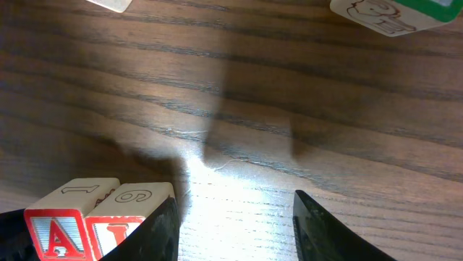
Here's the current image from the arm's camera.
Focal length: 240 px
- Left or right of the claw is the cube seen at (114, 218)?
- Left
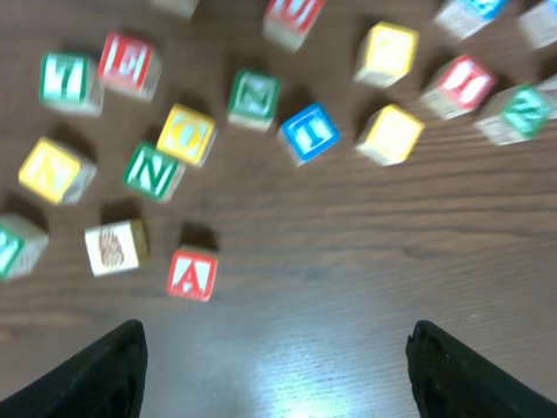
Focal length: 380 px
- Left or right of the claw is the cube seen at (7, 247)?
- Left
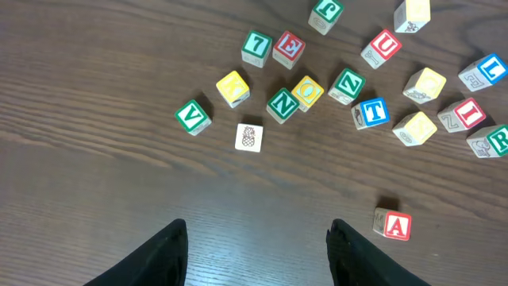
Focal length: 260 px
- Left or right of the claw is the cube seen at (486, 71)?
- Right
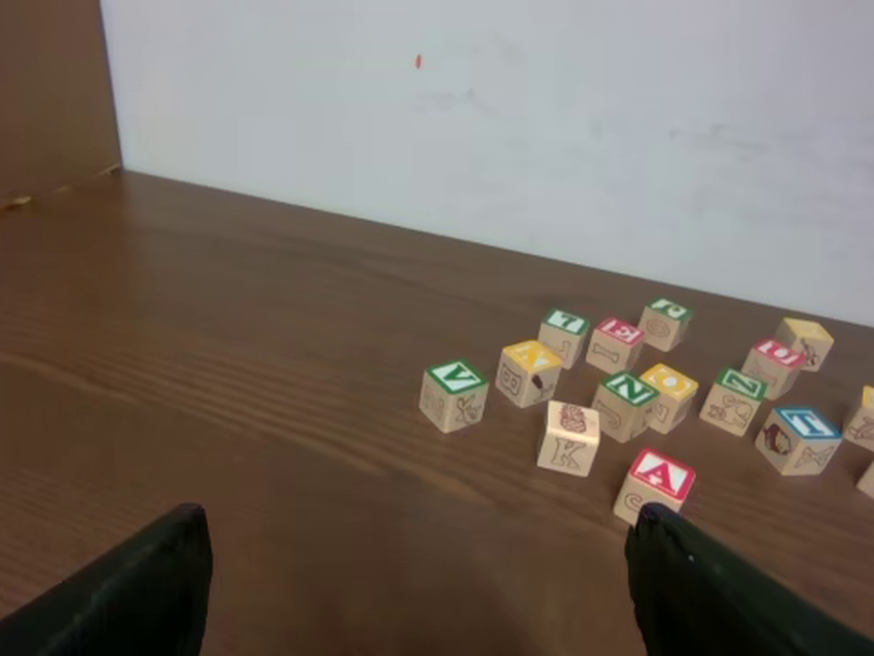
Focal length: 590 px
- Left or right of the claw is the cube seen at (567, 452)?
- Right
